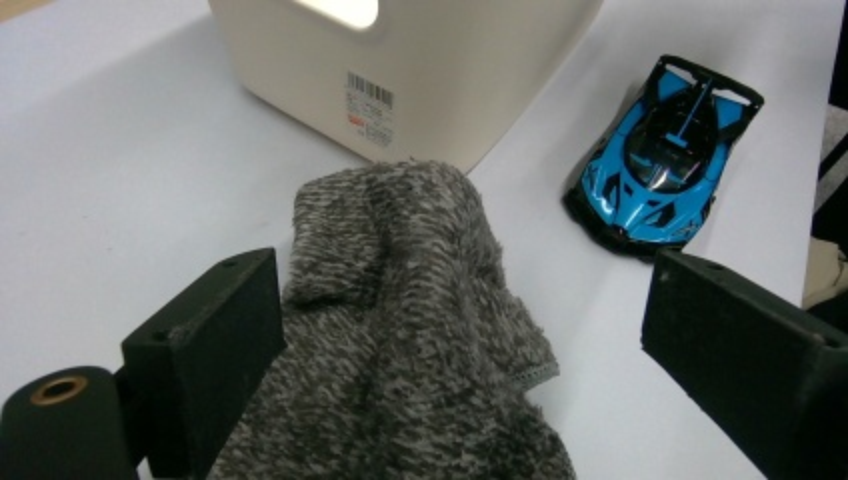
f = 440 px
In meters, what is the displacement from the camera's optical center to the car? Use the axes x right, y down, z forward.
0.114, -0.023, 0.228
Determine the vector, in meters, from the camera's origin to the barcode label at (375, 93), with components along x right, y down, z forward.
-0.022, -0.066, 0.195
